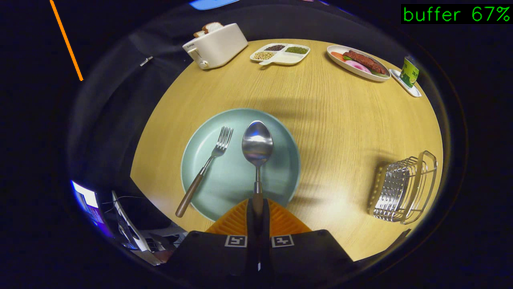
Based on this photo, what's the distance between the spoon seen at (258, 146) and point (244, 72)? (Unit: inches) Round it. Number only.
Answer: 11
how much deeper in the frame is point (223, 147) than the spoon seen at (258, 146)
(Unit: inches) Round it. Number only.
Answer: 2
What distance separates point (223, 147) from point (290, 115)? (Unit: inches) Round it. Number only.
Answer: 5
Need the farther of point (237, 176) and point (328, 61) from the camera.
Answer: point (328, 61)
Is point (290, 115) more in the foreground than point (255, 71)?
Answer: Yes
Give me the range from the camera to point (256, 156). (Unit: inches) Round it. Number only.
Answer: 6
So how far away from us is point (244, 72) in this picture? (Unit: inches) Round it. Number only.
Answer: 11
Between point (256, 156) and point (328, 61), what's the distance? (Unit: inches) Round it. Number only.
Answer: 14
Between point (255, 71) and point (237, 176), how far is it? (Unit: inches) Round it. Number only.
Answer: 11
